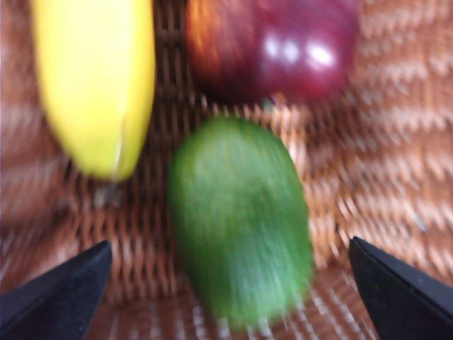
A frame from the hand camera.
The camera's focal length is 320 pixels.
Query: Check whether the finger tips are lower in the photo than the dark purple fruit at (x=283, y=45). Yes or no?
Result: yes
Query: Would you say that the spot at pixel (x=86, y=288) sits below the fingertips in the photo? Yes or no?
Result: yes
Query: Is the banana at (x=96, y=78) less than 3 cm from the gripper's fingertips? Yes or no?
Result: no
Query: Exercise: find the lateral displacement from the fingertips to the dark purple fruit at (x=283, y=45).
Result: right 15 mm
